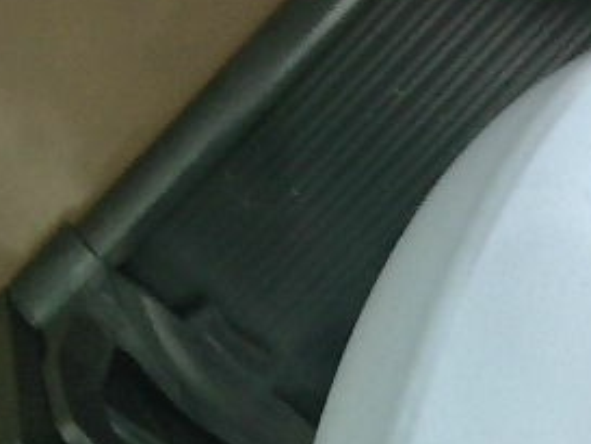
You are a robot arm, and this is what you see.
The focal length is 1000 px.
1. depth of the point at [176, 46]
[A] 40.0 cm [B] 61.7 cm [C] 26.0 cm [D] 95.1 cm
[C] 26.0 cm
2. depth of the point at [234, 412]
[A] 27.0 cm [B] 47.3 cm
[A] 27.0 cm
3. depth of the point at [566, 31]
[A] 28.6 cm [B] 6.0 cm [C] 13.1 cm [D] 62.7 cm
[A] 28.6 cm
4. depth of the point at [115, 89]
[A] 57.5 cm [B] 25.7 cm [C] 38.4 cm [D] 17.2 cm
[B] 25.7 cm
